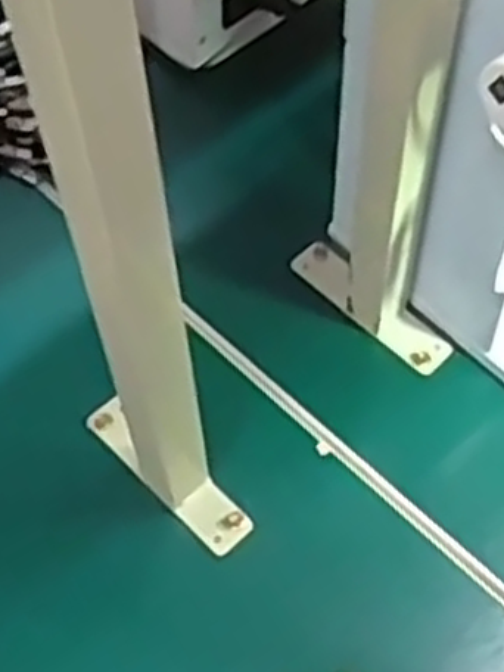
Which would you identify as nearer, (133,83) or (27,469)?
(133,83)

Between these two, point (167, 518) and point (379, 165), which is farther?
point (167, 518)

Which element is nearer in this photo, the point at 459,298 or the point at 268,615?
the point at 268,615

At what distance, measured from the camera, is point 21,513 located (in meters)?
0.64

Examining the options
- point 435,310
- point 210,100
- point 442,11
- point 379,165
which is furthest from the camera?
point 210,100

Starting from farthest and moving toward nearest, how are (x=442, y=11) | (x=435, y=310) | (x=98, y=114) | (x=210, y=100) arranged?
(x=210, y=100)
(x=435, y=310)
(x=442, y=11)
(x=98, y=114)

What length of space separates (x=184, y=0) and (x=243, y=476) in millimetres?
359

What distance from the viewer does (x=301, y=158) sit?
79.0 cm

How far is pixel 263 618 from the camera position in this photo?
0.63 meters

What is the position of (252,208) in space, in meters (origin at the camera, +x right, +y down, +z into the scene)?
(0.001, -0.092, 0.774)

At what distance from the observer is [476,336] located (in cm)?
69.9

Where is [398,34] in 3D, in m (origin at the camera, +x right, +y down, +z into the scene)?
(0.070, -0.144, 0.508)

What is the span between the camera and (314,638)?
2.053 ft

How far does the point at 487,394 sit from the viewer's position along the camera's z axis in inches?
27.49

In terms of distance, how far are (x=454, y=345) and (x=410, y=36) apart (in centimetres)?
25.7

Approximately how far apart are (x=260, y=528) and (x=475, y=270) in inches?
8.75

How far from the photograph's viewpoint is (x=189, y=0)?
786 mm

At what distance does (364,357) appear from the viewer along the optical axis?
0.71m

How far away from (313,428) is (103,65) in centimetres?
36.6

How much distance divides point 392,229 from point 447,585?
217mm

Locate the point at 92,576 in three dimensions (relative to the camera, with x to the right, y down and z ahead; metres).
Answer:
(-0.095, 0.144, 0.633)

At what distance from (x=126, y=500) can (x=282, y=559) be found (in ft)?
0.33

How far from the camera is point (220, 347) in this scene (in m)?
0.71
